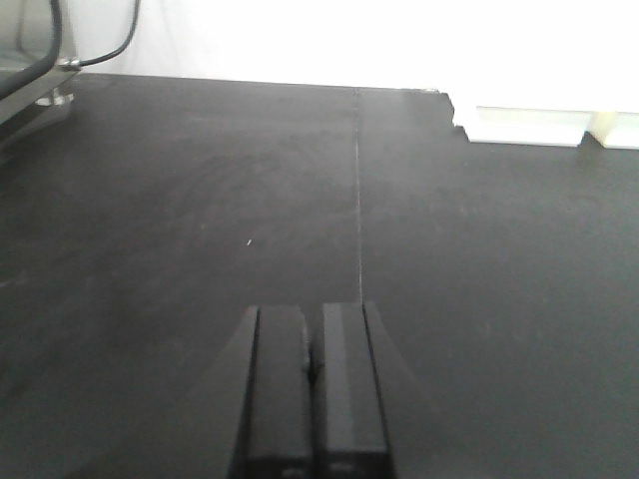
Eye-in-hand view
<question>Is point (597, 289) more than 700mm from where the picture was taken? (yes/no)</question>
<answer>no</answer>
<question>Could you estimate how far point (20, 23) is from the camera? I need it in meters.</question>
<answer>0.567m</answer>
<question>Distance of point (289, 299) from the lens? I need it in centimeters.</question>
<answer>35.3cm</answer>
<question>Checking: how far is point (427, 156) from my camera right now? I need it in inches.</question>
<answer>22.3in</answer>
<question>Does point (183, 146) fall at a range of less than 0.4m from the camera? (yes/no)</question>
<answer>no</answer>
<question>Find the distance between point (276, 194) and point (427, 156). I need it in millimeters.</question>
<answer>195mm</answer>
